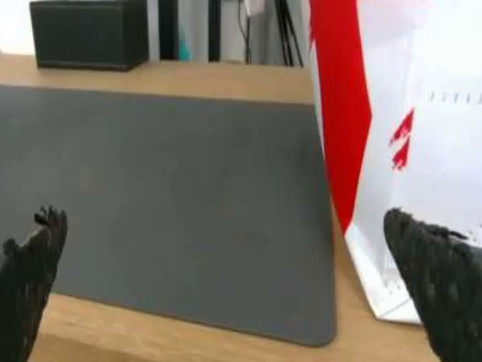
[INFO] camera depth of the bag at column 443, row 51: 8 in
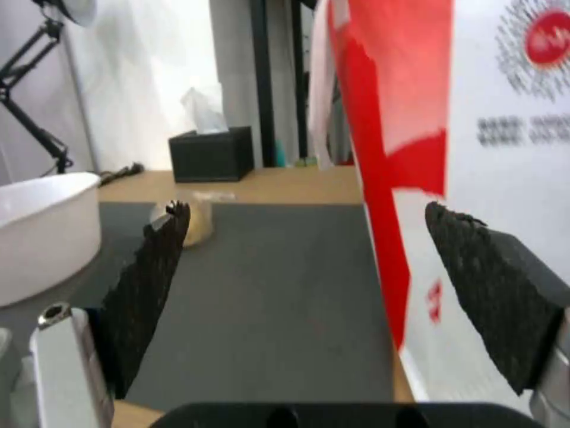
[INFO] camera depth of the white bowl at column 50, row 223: 16 in
